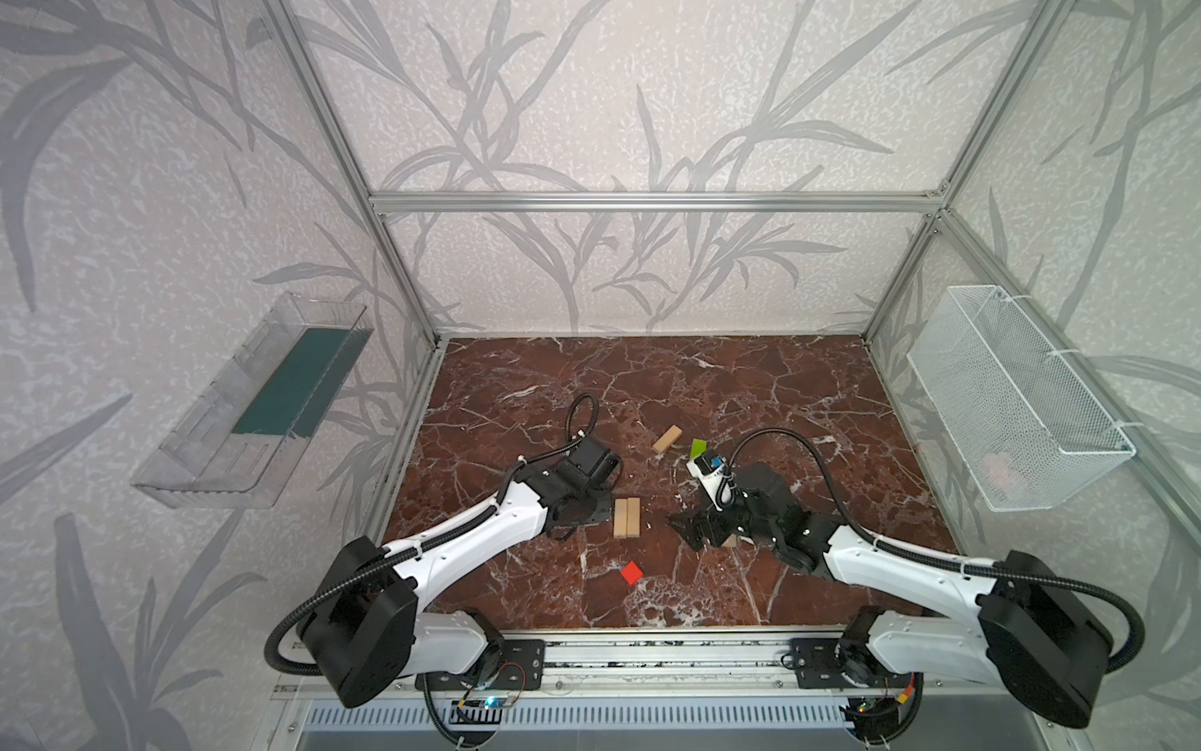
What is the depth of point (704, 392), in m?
1.124
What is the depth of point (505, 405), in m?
1.101
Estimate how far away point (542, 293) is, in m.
1.182
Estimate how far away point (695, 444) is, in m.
1.006
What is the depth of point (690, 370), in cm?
117.5
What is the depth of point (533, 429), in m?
1.056
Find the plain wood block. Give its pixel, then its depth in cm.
(620, 508), 91.7 cm
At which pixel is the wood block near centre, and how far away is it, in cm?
(633, 507), 92.3 cm
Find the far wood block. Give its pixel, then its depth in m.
(668, 435), 1.033 m
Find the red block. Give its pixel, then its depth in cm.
(632, 572), 84.4 cm
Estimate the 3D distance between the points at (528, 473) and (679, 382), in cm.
60.5
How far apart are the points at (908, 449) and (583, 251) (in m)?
0.865
